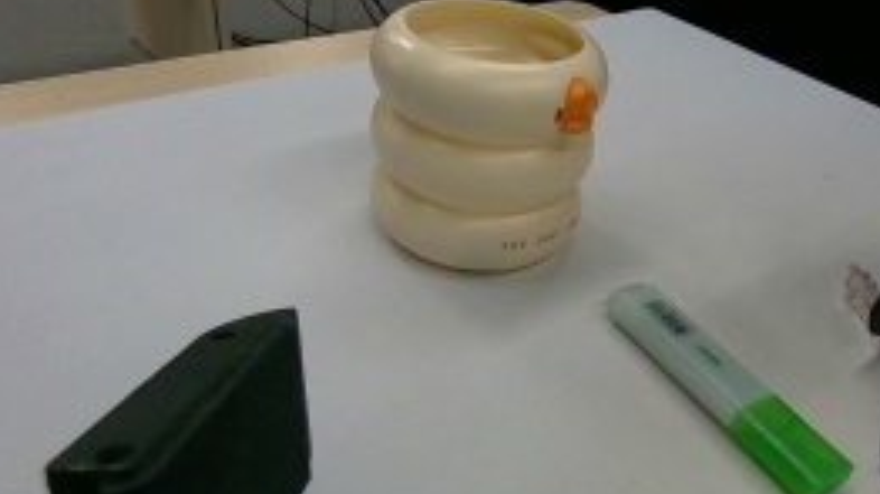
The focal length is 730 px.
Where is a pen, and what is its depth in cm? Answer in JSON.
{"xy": [764, 425], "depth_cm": 26.8}
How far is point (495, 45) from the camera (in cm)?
34.3
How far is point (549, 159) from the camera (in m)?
0.305
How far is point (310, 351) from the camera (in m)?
0.285
